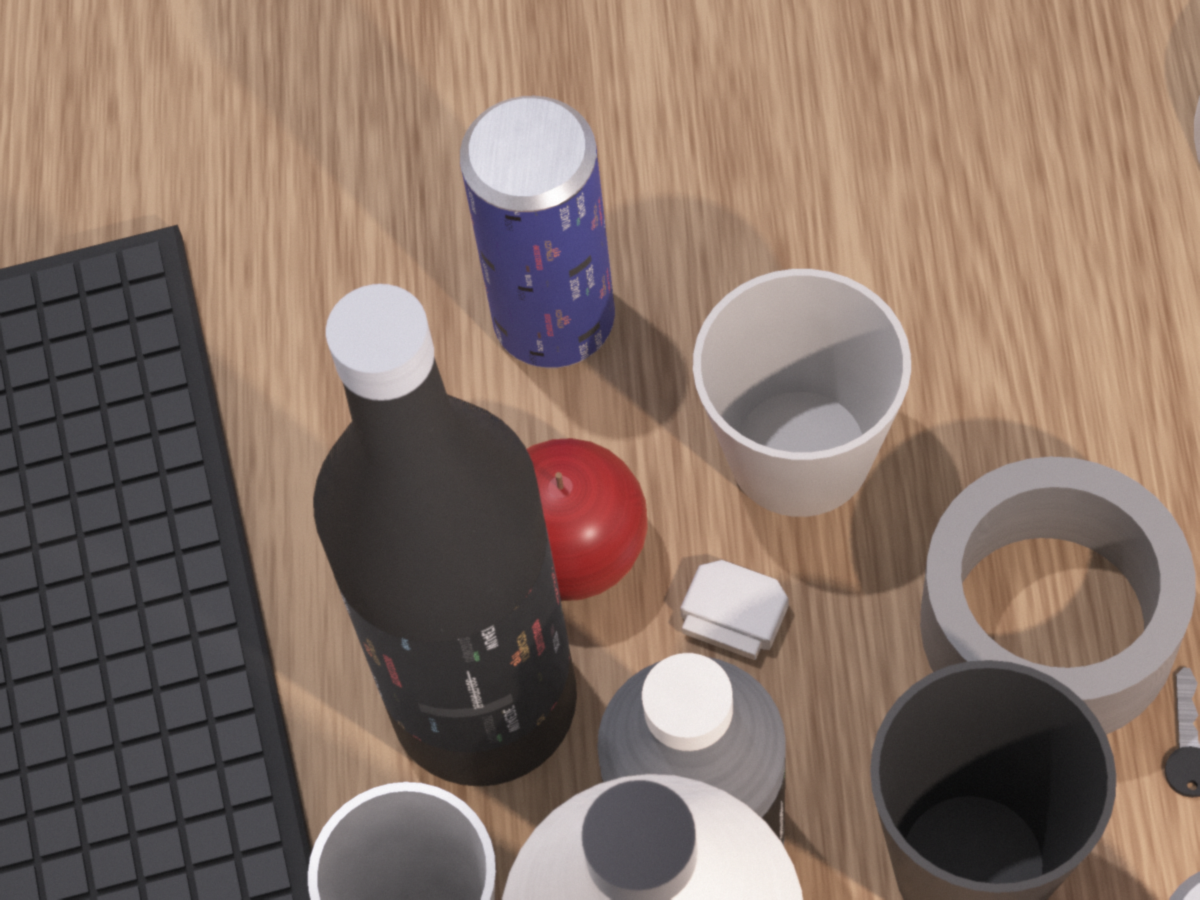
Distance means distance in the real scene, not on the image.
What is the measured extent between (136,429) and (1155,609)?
0.424 metres

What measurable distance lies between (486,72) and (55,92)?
0.655 ft

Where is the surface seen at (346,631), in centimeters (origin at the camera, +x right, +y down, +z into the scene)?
(-10.4, 7.4, 102.1)

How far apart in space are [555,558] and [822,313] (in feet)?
0.489

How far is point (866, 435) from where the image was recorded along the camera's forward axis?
3.145ft

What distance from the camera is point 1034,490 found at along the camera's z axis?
979 mm

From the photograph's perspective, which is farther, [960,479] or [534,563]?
[960,479]

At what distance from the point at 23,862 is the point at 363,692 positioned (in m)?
0.148

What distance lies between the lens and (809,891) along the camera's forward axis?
3.150ft

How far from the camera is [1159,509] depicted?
970mm

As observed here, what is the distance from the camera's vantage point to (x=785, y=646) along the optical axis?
1006 millimetres

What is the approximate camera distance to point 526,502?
829 mm

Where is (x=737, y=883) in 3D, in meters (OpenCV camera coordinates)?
(0.038, 0.119, 0.688)

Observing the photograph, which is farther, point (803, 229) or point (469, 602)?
point (803, 229)

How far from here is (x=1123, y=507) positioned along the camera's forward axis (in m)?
0.972

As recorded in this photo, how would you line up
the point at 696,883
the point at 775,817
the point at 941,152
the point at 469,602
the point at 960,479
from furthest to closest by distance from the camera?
the point at 941,152, the point at 960,479, the point at 775,817, the point at 469,602, the point at 696,883

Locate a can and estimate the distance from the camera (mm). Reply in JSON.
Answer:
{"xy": [540, 229], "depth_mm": 966}

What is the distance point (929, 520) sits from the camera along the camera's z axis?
1027 millimetres
